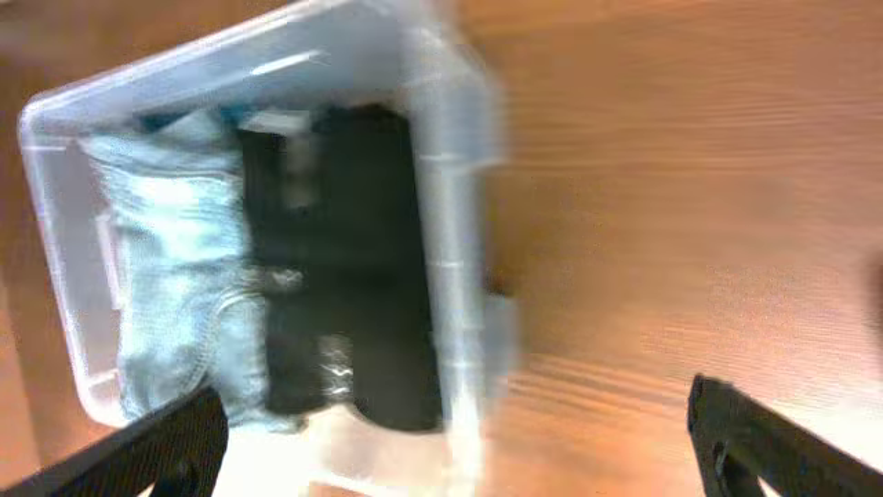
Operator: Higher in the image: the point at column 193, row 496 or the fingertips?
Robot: The fingertips.
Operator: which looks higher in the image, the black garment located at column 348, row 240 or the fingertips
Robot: The black garment located at column 348, row 240.
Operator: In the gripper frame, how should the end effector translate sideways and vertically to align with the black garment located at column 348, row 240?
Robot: Left: 51 millimeters, down: 30 millimeters.
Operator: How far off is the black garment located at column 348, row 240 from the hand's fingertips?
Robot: 167 millimeters.
